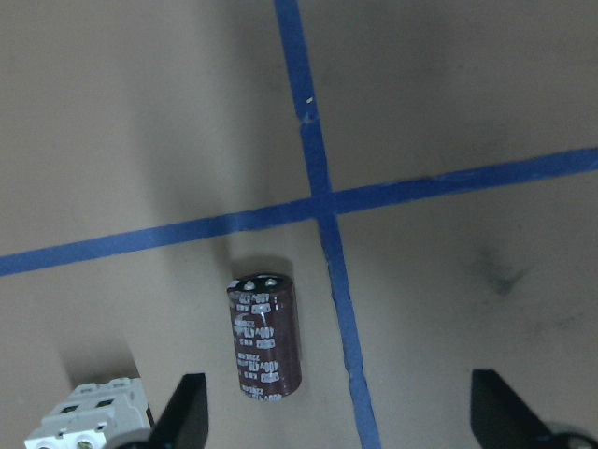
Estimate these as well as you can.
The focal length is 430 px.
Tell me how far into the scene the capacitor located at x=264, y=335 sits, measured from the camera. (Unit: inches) ~7.4 inches.
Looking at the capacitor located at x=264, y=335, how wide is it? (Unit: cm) ~3.0 centimetres.
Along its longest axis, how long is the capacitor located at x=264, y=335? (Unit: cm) ~5.8 centimetres.
